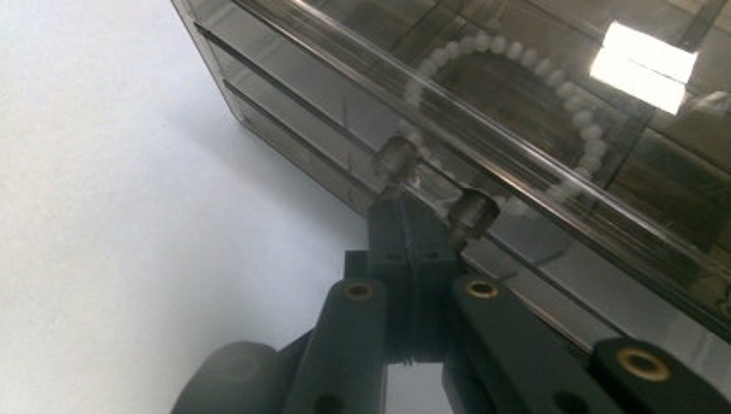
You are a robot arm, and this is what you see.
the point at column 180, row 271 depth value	17.9 centimeters
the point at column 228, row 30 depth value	12.5 centimeters
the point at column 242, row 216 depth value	18.8 centimeters
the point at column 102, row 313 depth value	17.3 centimeters
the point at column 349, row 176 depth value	15.6 centimeters
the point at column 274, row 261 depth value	18.0 centimeters
